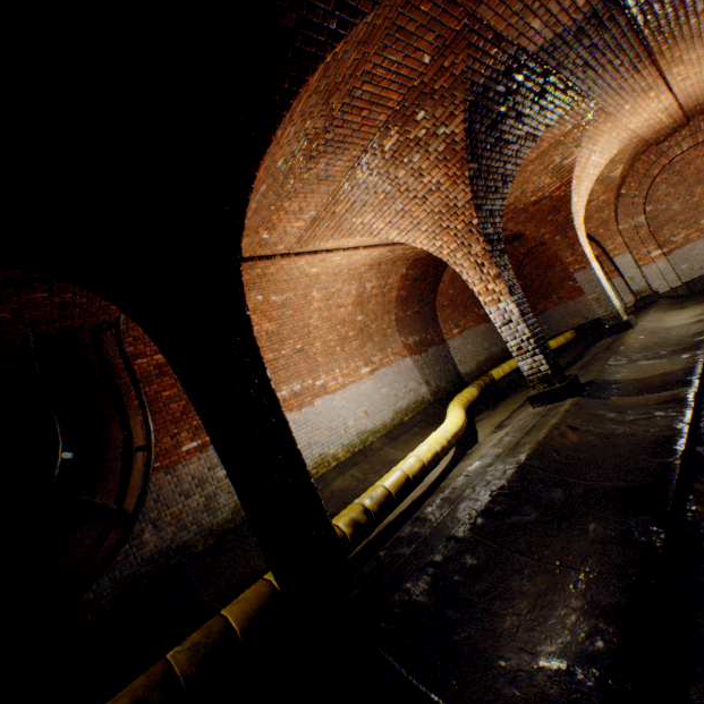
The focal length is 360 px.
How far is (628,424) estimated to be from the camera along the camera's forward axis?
14.6 ft

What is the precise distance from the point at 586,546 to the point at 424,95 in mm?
4912

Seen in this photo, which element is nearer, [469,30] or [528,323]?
[469,30]

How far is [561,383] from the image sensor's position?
571 cm

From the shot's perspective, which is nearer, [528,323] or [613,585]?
[613,585]

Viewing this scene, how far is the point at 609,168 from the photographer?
1094 centimetres

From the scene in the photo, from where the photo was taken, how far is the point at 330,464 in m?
8.57

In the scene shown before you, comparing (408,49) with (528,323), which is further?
(528,323)

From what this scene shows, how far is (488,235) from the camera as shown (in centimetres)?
596

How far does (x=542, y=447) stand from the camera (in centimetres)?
431

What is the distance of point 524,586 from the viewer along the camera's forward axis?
8.50 ft

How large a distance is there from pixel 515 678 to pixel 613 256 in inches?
559

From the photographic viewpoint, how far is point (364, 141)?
473cm

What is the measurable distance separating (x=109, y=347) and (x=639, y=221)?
1539 cm

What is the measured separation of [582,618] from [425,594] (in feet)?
3.22

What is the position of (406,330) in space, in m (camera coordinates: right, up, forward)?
(1.78, 0.70, 11.87)

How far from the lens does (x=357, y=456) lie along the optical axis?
8.96m

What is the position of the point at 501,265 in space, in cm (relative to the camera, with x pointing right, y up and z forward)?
(248, 143, 605)

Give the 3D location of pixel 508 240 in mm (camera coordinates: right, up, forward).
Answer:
(6055, 4291, 14127)

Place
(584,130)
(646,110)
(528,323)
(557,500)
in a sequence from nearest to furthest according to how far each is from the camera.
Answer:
(557,500), (528,323), (584,130), (646,110)

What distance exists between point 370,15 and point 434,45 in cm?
110

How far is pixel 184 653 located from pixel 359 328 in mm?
8310

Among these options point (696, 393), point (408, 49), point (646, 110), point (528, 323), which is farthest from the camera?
point (646, 110)
